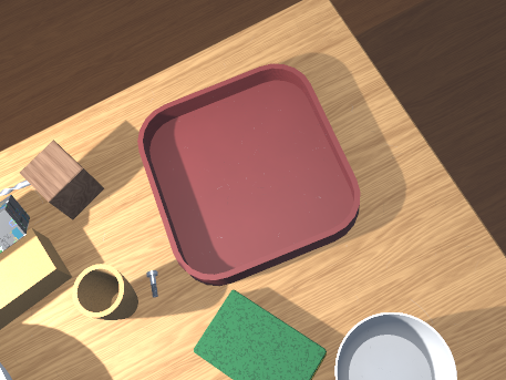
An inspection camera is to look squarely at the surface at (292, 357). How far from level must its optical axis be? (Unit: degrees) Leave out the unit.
90

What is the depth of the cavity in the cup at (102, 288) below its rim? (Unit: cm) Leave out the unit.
7.2

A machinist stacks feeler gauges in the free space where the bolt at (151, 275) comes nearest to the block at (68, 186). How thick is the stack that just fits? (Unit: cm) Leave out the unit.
10.5

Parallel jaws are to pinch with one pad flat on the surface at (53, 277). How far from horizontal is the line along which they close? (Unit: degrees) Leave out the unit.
1

